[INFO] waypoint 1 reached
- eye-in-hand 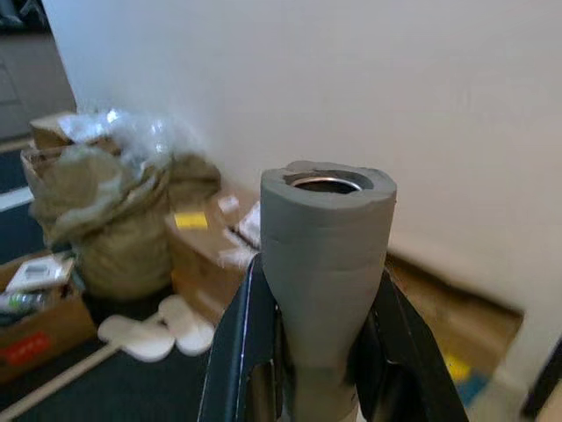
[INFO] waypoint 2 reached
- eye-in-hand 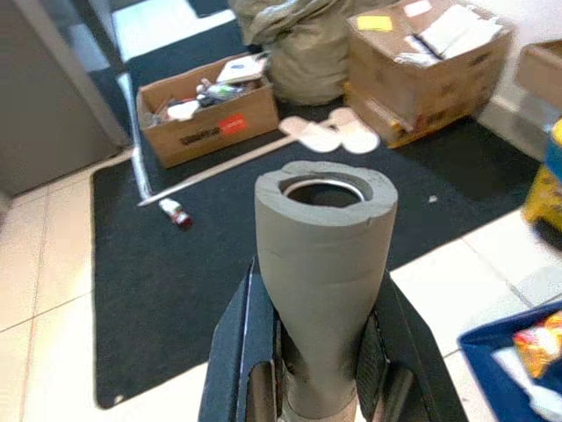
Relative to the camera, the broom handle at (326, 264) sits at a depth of six centimetres.
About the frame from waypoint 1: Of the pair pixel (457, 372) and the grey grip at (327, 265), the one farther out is pixel (457, 372).
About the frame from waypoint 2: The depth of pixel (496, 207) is ninety-five centimetres.
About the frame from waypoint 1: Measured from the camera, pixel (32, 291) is one hundred nine centimetres away.
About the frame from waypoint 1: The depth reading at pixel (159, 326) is one hundred eleven centimetres.
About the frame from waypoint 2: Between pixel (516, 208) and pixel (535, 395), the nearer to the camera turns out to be pixel (535, 395).
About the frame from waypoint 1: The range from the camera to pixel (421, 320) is seven centimetres.
